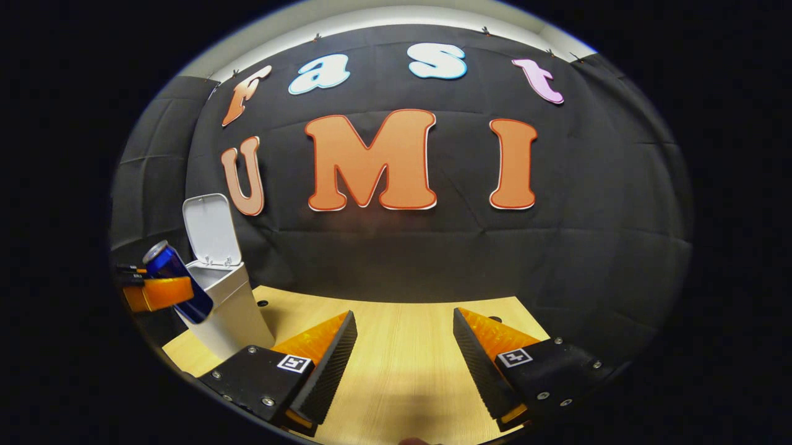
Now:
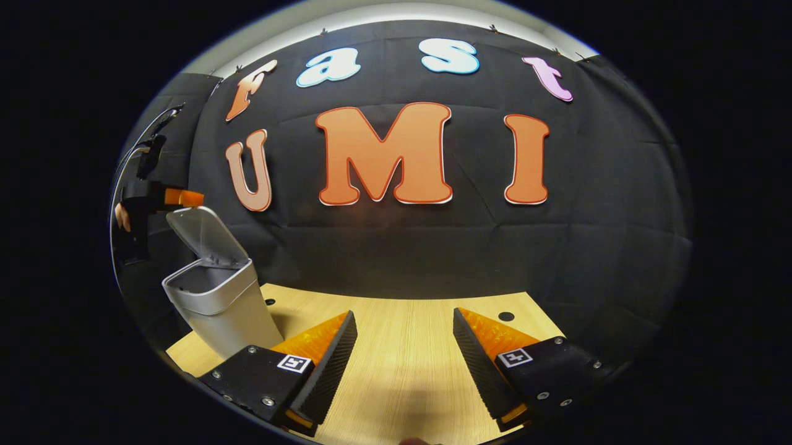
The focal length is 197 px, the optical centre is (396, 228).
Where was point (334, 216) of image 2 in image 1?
[323, 221]
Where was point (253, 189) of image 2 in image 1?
[247, 194]
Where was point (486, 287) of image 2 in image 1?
[473, 291]
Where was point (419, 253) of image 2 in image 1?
[405, 258]
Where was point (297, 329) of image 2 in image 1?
[289, 331]
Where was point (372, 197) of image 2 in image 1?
[359, 203]
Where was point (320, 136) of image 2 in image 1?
[309, 143]
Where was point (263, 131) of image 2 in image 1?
[256, 138]
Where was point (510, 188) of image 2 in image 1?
[496, 193]
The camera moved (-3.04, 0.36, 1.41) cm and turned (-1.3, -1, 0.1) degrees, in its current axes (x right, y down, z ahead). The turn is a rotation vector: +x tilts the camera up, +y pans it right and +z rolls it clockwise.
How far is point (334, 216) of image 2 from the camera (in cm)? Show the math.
Match in image 1: (323, 221)
Lens distortion: small
Corrected for the turn = (323, 221) rotated by (1.3, 1, -0.1) degrees = (327, 217)
Shift in x = 327 − 334 = -7 px, too small to triangulate
Estimated depth ≈ 55.1 cm
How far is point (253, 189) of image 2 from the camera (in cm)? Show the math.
Match in image 1: (247, 194)
Lens distortion: too large to triangulate
Estimated depth ≈ 55.1 cm
